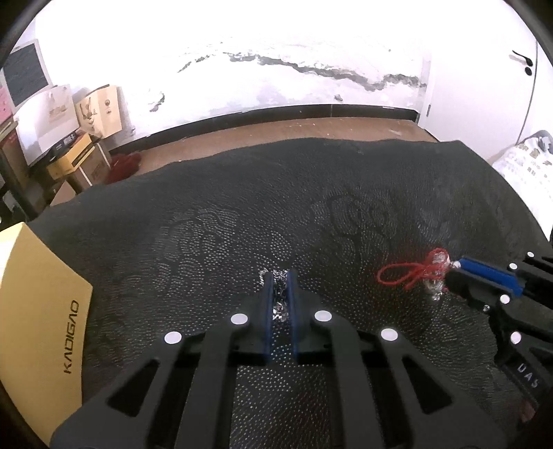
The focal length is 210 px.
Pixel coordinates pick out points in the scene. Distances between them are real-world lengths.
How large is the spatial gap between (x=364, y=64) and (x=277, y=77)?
632 millimetres

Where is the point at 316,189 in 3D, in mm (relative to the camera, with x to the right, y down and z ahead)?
(40, -36, 221)

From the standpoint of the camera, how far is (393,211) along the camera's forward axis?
19.6cm

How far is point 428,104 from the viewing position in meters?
1.158

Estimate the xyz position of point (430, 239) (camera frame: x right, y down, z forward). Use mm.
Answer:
(153, 16, 171)

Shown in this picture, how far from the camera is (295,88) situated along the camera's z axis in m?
1.179

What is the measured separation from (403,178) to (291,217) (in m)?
0.159

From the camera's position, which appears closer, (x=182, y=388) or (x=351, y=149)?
(x=182, y=388)

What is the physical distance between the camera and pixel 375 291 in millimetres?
146

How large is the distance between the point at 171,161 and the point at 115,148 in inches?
24.47

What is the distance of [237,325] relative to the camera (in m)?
0.076

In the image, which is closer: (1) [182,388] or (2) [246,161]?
(1) [182,388]

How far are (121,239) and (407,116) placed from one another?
1.967m

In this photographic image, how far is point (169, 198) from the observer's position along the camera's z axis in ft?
0.741

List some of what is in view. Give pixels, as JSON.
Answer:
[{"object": "silver chain", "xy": [278, 304]}]

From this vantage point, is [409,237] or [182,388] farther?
[409,237]

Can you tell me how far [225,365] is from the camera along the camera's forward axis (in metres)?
0.055

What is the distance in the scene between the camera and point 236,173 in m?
0.246
